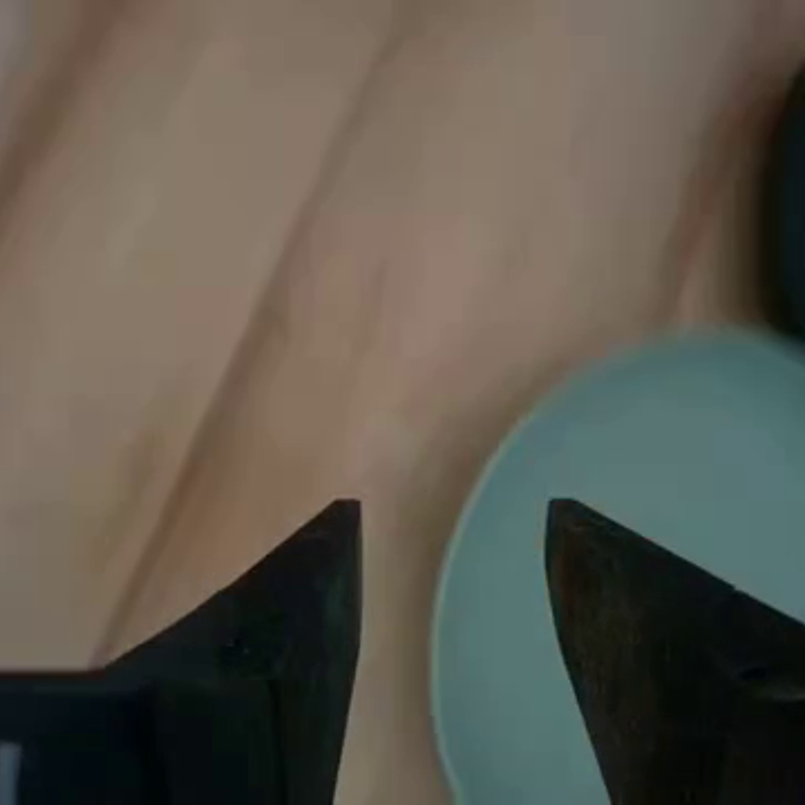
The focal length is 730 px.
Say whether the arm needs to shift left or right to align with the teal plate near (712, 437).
right
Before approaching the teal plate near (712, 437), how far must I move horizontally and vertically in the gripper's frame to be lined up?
right 11.4 centimetres, down 5.1 centimetres
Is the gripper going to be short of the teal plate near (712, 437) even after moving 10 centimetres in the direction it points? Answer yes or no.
yes
